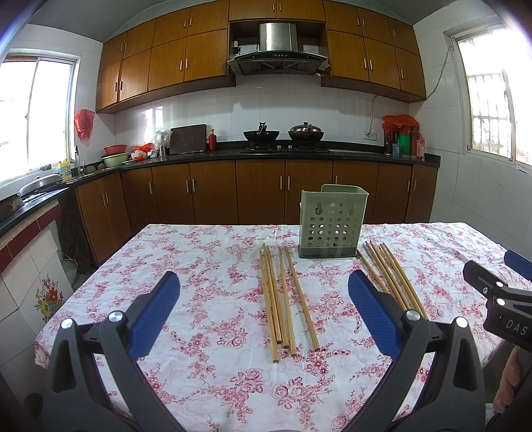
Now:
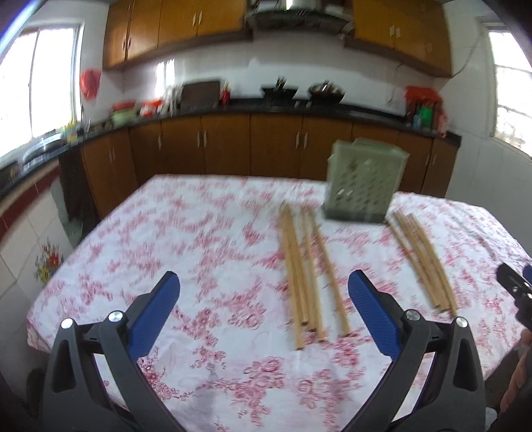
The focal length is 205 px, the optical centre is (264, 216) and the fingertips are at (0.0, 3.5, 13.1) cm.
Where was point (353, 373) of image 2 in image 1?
[323, 380]
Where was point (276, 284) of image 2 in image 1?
[256, 313]
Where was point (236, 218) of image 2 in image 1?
[222, 261]
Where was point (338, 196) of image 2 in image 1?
[309, 236]
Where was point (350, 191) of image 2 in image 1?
[320, 231]
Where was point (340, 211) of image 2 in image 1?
[313, 250]
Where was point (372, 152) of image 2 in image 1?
[336, 194]
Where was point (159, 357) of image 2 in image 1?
[161, 371]
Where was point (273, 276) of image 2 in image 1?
[253, 307]
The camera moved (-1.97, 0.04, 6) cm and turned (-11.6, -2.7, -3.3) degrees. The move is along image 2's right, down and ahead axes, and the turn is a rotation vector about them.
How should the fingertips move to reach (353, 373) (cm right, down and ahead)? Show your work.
Match in image 1: (323, 380)
Lens distortion: noticeable, but triangulation still works here
Without the rotation = (323, 380) rotated by (11.6, 2.7, 3.3) degrees = (318, 325)
Disparity in y = 325 − 373 = -48 px
Pixels from centre = 325 − 216 = 109 px
Depth = (focal length × move down − pixels from centre × move ahead) ÷ disparity = (205 × 0.04 − 109 × 6) ÷ (-48) = (8.2 − 654) ÷ (-48) = -645.8 ÷ (-48) = 13.5 cm
Right of the camera ≈ 8.3 cm
Down from the camera ≈ 14.6 cm
From the fingertips = (right, down, depth) − fingertips = (8.3, 14.6, 13.5) − (0.0, 3.5, 13.1) = (8.3, 11.1, 0.4) cm
Between the fingers? no
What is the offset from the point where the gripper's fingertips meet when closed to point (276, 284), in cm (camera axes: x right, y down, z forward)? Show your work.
Match in image 1: (256, 313)
Lens distortion: too large to triangulate
Estimated depth ≈ 24.2 cm
Right of the camera ≈ 1.5 cm
Down from the camera ≈ 8.3 cm
From the fingertips = (right, down, depth) − fingertips = (1.5, 8.3, 24.2) − (0.0, 3.5, 13.1) = (1.5, 4.8, 11.1) cm
Between the fingers? no
